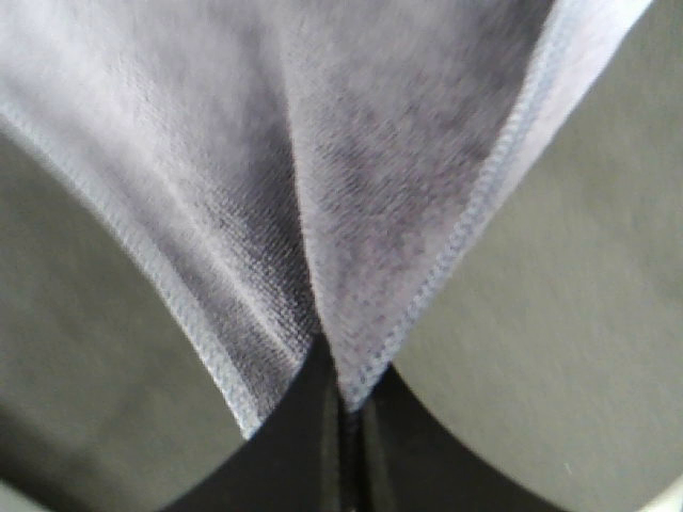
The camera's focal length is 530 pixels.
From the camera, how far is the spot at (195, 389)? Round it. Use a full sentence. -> The spot at (195, 389) sits 25 cm from the camera.
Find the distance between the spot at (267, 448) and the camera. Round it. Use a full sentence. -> From the lens, the spot at (267, 448) is about 7 cm away.
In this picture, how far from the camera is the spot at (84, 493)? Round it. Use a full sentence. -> The spot at (84, 493) lies at roughly 27 cm from the camera.
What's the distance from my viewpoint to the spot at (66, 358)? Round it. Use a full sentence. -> In this image, the depth of the spot at (66, 358) is roughly 24 cm.
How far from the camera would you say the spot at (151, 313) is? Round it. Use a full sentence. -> The depth at the spot at (151, 313) is 23 cm.
